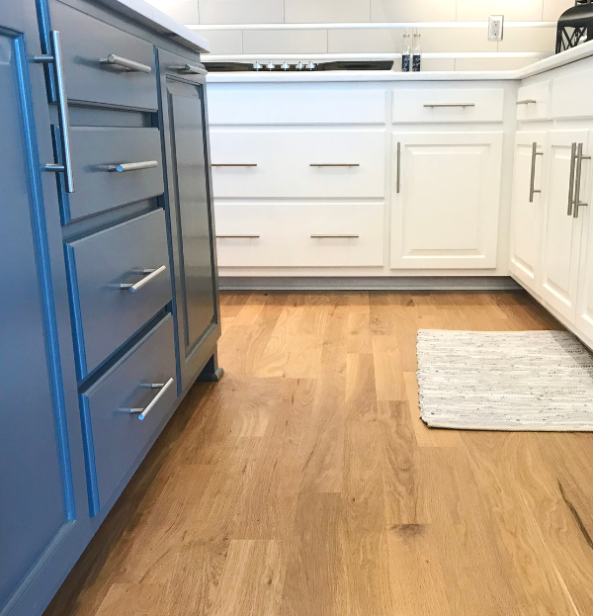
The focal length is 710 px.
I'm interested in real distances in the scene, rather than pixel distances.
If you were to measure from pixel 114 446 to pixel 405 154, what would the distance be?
2124mm

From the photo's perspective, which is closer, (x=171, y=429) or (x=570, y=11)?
(x=171, y=429)

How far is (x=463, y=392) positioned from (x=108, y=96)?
1231 mm

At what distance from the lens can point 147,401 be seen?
4.50ft

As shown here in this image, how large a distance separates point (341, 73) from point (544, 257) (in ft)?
3.62

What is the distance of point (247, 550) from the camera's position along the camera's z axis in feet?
4.05

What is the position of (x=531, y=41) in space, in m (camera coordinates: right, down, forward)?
(1.11, -1.26, 3.38)

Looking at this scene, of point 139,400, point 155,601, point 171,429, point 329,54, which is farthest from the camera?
point 329,54

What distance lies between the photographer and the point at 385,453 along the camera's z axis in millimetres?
1610

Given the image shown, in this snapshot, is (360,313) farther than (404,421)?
Yes

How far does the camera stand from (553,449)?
1.61m

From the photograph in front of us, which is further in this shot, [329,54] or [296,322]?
[329,54]

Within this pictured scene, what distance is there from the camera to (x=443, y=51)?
3.40 metres

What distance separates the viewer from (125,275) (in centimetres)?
124

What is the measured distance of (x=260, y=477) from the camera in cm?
150

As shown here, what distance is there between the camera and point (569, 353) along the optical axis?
2.24 metres

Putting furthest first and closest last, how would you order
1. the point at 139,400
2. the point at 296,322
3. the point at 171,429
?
the point at 296,322 > the point at 171,429 > the point at 139,400

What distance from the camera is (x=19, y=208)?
2.82 ft

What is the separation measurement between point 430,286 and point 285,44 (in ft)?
4.45

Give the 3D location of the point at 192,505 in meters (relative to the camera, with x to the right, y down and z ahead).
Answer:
(-0.20, 0.39, 1.39)

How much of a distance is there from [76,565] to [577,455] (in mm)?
1068

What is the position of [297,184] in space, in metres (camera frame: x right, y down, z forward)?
(0.01, -0.52, 3.01)

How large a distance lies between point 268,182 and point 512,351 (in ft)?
4.19
